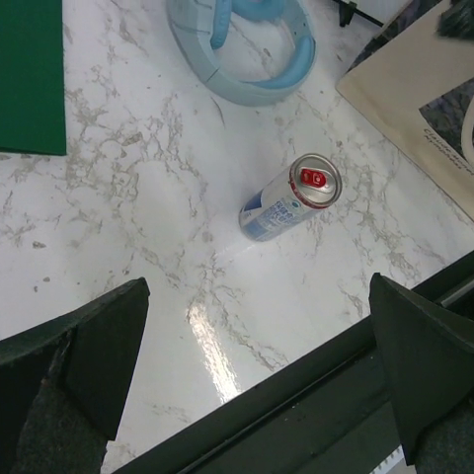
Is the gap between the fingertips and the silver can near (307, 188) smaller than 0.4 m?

yes

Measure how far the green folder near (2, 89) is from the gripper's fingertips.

36.3 cm

